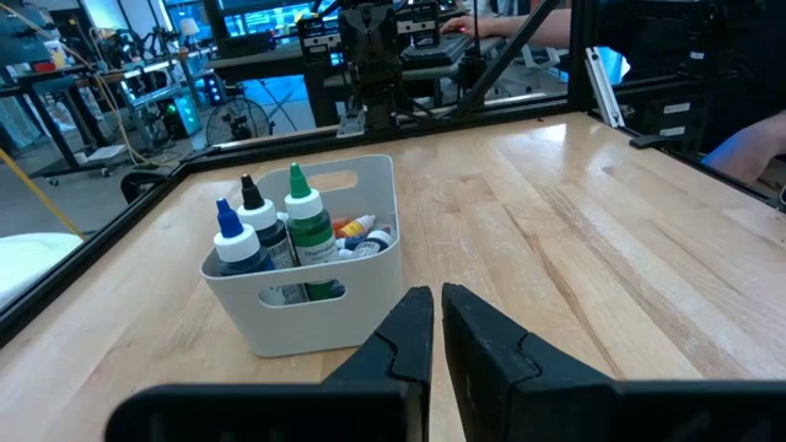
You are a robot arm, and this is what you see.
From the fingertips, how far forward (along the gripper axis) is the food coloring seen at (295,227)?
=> 18.5 centimeters
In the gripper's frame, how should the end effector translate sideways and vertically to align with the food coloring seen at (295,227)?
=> Left: 8.7 centimeters, down: 4.9 centimeters
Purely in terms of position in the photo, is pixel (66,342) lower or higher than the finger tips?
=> Lower
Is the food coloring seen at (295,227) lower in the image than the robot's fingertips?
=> No
